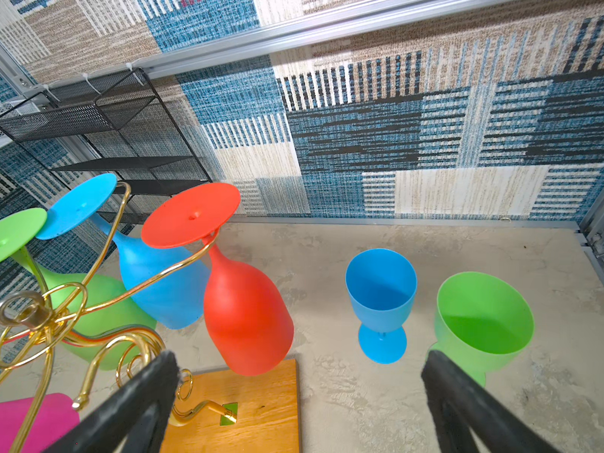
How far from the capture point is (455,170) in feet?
1.65

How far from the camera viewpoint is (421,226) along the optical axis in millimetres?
555

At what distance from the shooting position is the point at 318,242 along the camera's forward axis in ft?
1.95

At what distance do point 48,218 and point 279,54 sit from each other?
1.294 ft

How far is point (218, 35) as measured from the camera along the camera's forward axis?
440 millimetres

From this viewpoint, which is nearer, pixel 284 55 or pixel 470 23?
pixel 470 23

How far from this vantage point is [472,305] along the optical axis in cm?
31.1

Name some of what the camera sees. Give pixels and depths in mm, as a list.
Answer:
- upright blue goblet (381, 290): 368 mm
- upright green goblet (483, 313): 307 mm

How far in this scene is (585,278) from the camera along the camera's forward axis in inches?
16.13

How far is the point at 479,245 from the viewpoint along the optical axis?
493 mm

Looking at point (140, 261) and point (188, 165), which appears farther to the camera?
point (188, 165)

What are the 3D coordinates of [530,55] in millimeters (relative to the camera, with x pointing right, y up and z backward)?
(321, 225, -357)

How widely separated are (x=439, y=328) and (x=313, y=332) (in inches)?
9.31

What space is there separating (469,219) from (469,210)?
2.2 cm

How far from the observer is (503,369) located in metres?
0.36

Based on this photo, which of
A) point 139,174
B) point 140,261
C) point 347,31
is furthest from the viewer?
point 139,174

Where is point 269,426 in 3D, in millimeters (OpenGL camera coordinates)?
(-46, -267, -367)

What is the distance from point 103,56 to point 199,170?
0.28 meters
